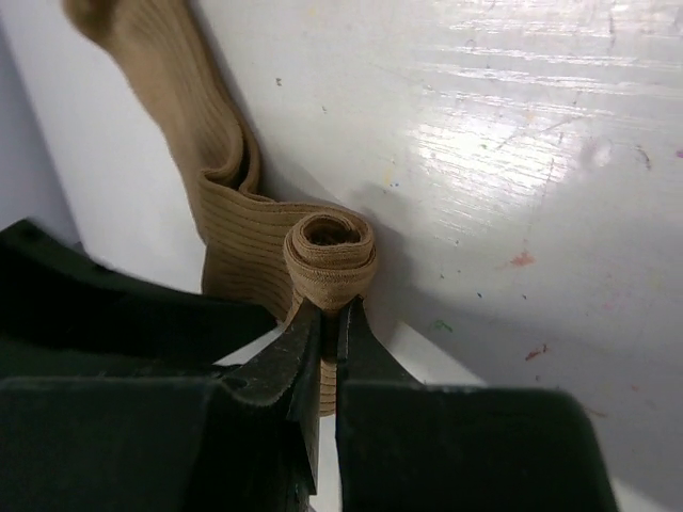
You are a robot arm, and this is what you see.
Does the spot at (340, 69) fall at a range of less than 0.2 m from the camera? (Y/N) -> Y
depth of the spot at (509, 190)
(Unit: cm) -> 10.3 cm
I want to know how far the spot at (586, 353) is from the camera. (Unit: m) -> 0.104 m
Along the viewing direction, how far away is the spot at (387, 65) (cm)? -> 11.5 cm
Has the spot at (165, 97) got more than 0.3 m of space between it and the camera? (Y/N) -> N
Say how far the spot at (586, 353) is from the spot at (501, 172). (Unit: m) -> 0.050 m
